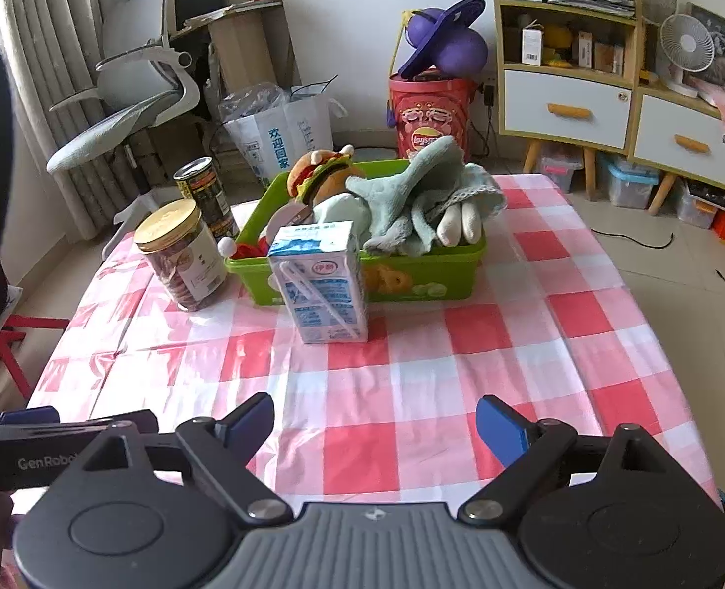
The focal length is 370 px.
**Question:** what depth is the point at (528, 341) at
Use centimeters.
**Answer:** 30.7 centimeters

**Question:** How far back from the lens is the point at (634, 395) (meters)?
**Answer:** 0.243 meters

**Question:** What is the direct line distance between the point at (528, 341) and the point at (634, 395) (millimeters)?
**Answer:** 112 millimeters

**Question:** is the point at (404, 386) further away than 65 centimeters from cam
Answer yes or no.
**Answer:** No

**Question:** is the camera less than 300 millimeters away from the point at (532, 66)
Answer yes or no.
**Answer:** No

